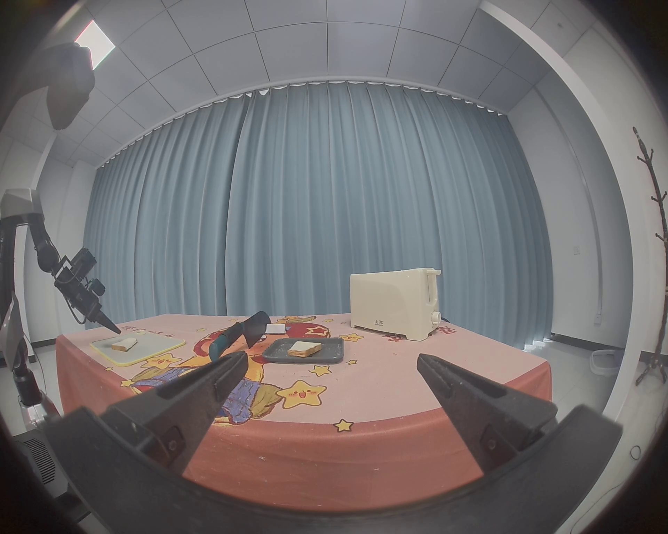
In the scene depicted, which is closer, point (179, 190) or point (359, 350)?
point (359, 350)

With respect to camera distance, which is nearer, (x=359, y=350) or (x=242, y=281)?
(x=359, y=350)

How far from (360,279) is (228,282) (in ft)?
3.575

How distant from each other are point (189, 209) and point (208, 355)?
4.973ft

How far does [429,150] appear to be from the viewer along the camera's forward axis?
129.6 centimetres

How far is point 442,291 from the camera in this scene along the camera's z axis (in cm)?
123.8

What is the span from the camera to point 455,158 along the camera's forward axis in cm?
128.8

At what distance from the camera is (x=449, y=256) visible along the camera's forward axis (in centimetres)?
125.1

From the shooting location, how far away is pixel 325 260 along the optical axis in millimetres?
1240

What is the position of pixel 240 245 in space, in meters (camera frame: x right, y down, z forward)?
(-0.689, -0.165, 1.253)

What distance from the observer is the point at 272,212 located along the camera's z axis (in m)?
1.284

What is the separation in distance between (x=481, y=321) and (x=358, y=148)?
1744 mm

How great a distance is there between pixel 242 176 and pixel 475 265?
200.5 centimetres

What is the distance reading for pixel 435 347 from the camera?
319mm

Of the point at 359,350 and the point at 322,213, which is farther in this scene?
the point at 322,213

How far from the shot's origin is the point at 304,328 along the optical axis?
1.771 feet

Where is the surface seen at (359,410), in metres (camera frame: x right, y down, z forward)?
(0.030, 0.164, 0.174)

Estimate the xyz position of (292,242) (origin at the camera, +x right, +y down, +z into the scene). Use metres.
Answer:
(-0.285, -0.176, 1.252)

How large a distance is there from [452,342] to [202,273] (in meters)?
1.562

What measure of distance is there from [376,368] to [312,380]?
10.5 cm

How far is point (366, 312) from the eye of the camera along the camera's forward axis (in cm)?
47.3
